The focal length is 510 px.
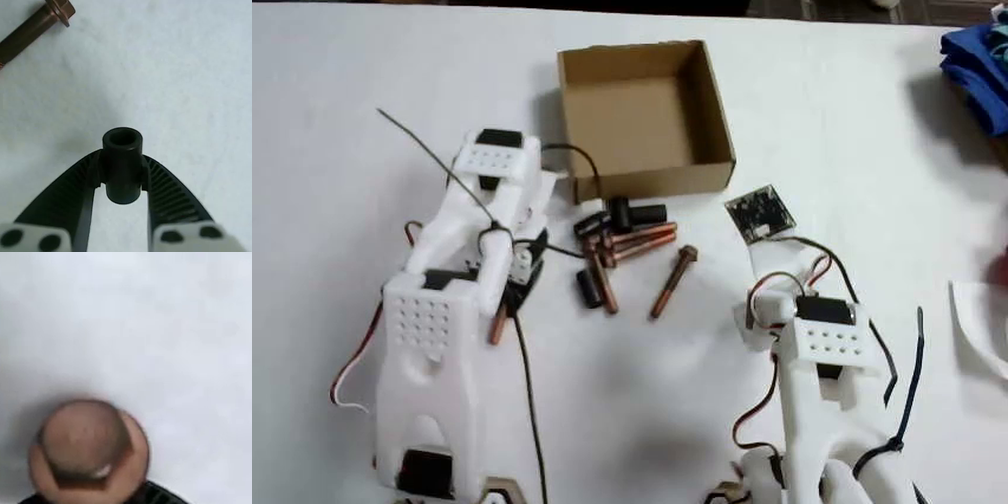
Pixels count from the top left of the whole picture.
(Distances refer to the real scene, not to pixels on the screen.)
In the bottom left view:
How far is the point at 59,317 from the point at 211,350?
33 mm

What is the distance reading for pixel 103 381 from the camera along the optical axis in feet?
0.364

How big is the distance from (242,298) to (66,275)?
0.033 m

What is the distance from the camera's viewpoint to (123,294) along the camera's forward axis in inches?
3.69

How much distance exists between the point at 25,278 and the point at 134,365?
3.1 cm

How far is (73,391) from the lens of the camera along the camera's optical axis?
11.2 centimetres

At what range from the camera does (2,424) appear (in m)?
0.119

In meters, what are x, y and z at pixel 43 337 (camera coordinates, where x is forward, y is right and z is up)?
(0.100, -0.016, 0.008)

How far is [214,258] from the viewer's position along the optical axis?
0.296ft

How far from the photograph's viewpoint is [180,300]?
0.315 ft

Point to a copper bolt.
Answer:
(88,454)

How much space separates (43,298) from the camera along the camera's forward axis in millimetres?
93

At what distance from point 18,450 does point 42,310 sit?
0.154 ft

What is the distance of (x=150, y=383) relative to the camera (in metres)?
0.113

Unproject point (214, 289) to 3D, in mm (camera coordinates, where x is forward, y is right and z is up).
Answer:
(95, 16, 16)
